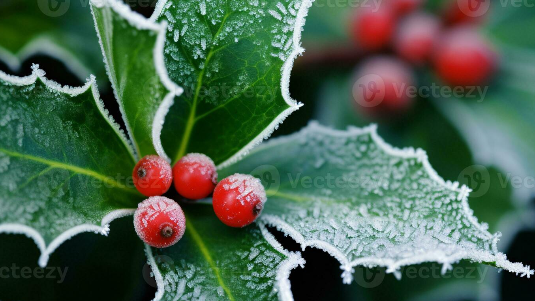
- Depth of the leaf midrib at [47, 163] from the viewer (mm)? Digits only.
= 100
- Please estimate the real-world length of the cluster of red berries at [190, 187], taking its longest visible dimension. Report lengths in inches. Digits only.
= 0.8
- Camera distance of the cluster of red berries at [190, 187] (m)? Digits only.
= 0.110
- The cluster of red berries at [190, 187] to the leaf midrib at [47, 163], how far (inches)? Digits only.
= 1.0
